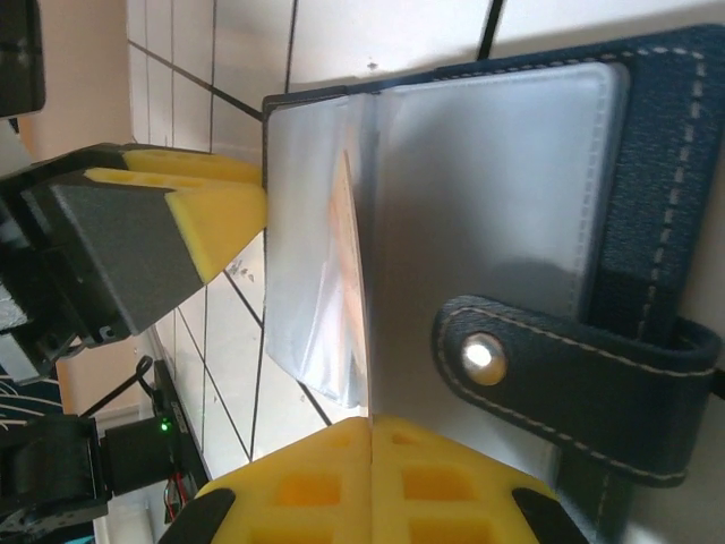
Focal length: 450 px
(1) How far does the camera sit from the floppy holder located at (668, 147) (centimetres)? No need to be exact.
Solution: 7
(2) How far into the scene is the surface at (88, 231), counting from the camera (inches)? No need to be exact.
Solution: 6
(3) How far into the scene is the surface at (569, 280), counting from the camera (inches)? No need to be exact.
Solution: 3
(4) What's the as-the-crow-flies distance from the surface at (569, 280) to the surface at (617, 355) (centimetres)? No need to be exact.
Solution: 2
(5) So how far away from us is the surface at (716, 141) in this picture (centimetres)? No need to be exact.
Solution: 6
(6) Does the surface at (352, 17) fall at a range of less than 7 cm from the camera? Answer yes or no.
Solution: no
